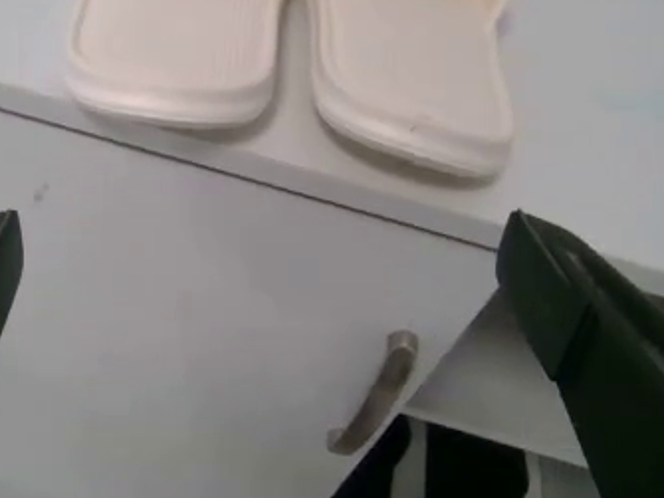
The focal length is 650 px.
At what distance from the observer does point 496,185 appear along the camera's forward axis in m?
0.264

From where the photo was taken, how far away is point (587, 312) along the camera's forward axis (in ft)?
0.338

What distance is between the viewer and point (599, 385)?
10.1cm

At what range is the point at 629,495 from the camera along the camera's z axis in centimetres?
9.4

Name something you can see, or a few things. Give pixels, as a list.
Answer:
- door handle (375, 391)

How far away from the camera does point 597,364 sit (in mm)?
101

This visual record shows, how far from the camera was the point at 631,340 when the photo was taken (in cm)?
9.6
